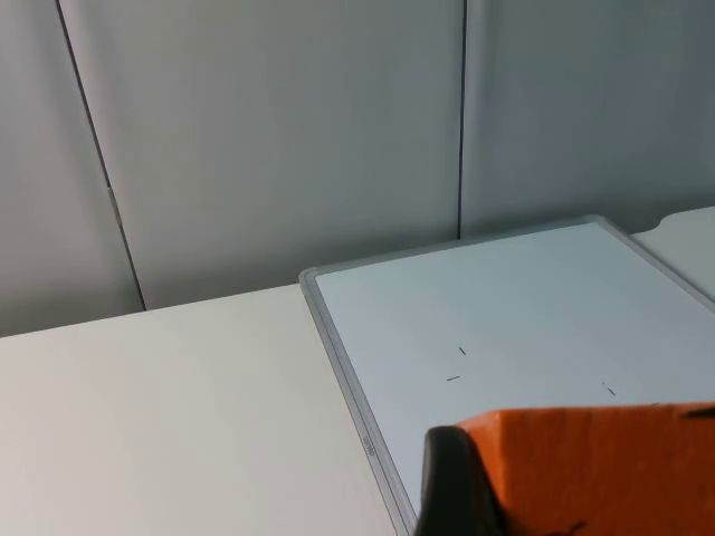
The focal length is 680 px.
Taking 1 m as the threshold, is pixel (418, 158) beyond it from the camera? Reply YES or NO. NO.
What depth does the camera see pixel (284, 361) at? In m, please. 0.672
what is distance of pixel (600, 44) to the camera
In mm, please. 768
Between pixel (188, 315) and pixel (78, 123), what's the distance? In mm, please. 224
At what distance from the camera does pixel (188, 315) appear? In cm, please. 75.0
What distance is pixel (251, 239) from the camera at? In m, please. 0.799
